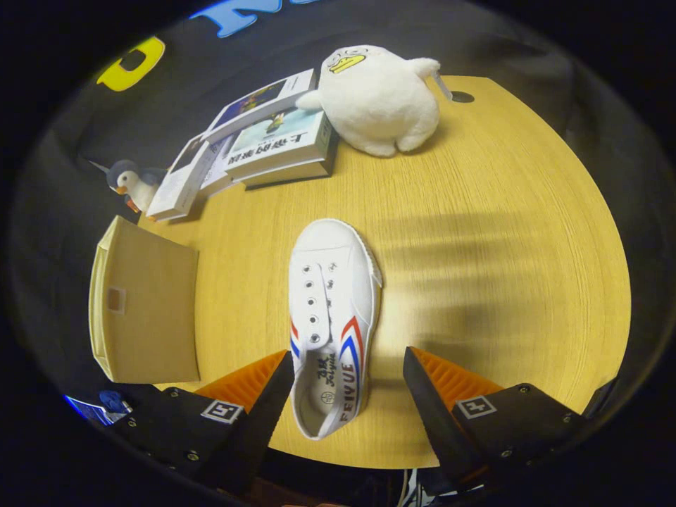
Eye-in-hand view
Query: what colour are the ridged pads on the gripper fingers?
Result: The ridged pads are orange.
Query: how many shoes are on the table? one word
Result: One
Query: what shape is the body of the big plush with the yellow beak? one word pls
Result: Round
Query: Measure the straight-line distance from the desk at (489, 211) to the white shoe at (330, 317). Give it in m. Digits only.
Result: 0.211
